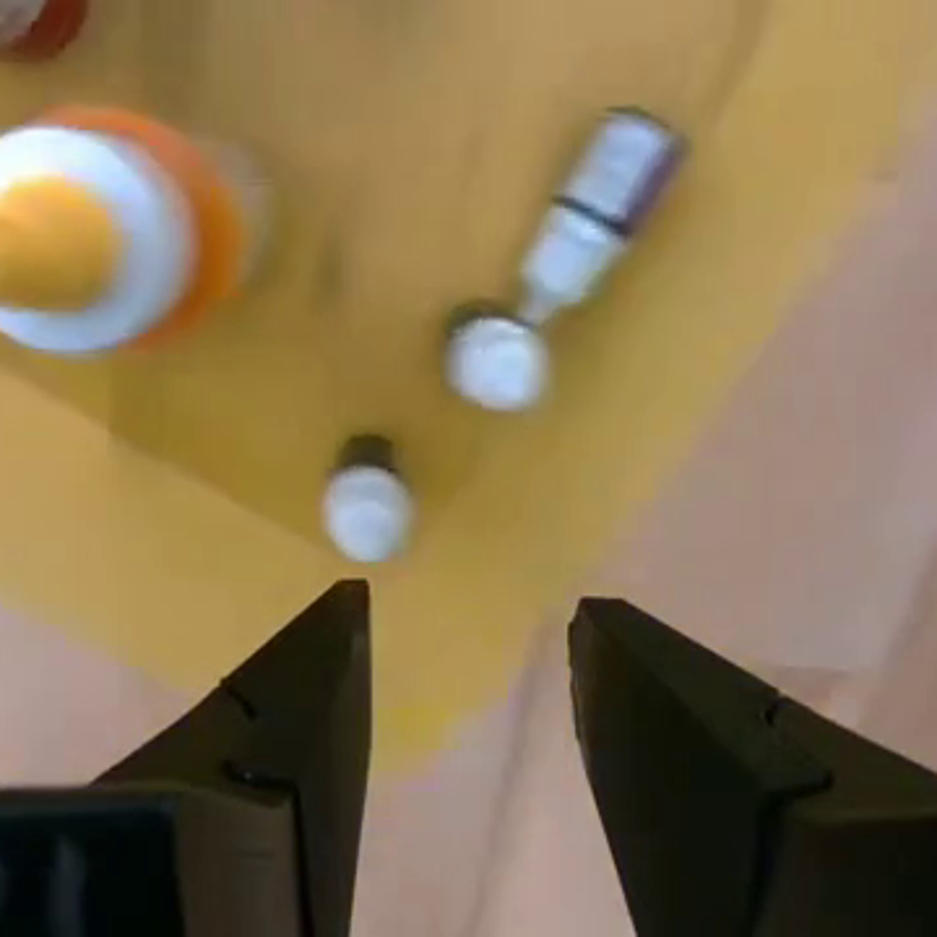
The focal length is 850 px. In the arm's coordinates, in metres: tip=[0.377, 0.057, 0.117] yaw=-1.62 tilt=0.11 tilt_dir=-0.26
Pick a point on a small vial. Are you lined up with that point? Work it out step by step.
Small vial: at (365, 495)
Where the gripper would land: (438, 451)
Error right in the picture: about -0.017 m
Error up in the picture: about -0.001 m
Picture right, in the arm's axes = (cos(yaw), sin(yaw)) = (cos(-1.62), sin(-1.62)) = (-0.049, -0.999)
Picture up, in the arm's axes = (-sin(yaw), cos(yaw)) = (0.999, -0.049)
Move = error right * picture right + error up * picture up = -0.017 * (-0.049, -0.999) + (-0.001) * (0.999, -0.049) = (0.000, 0.017) m
Goal = tip + move = (0.377, 0.057) + (0.000, 0.017) = (0.377, 0.074) m
Length of the move = sqrt(0.000^2 + 0.017^2) = 0.017 m
Lined up (within 0.02 m)? 0.017 < 0.02, so yes
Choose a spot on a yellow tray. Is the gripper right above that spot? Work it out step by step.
Yellow tray: at (48, 469)
Where the gripper would land: (438, 451)
Error right in the picture: about -0.098 m
Error up in the picture: about -0.003 m
Picture right, in the arm's axes = (cos(yaw), sin(yaw)) = (cos(-1.62), sin(-1.62)) = (-0.049, -0.999)
Picture up, in the arm's axes = (-sin(yaw), cos(yaw)) = (0.999, -0.049)
Move = error right * picture right + error up * picture up = -0.098 * (-0.049, -0.999) + (-0.003) * (0.999, -0.049) = (0.002, 0.098) m
Goal = tip + move = (0.377, 0.057) + (0.002, 0.098) = (0.379, 0.155) m
Length of the move = sqrt(0.002^2 + 0.098^2) = 0.098 m
Lined up (within 0.02 m)? 0.098 >= 0.02, so no
